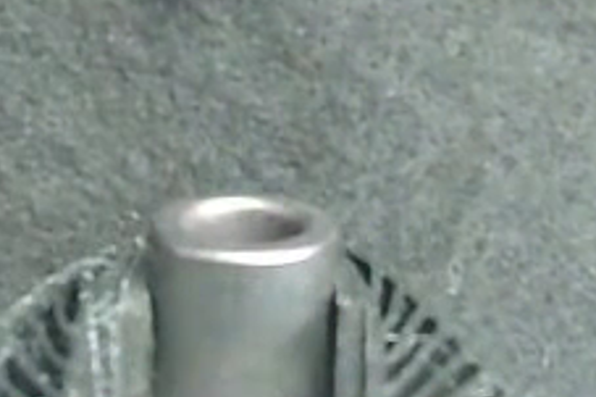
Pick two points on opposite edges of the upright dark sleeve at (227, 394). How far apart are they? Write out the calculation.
True size ≈ 1.8 cm
Edges: (153, 394), (332, 394)
Apparent size = 332 − 153 = 179 px
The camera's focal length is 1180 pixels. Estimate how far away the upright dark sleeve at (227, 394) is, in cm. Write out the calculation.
Depth = focal length × true size / apparent size = 1180 × 1.8 / 179 = 11.9 cm
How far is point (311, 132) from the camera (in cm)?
13.9
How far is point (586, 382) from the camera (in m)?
0.14
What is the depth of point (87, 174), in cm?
13.5
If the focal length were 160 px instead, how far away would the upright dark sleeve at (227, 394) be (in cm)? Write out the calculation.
Depth = focal length × true size / apparent size = 160 × 1.8 / 179 = 1.6 cm
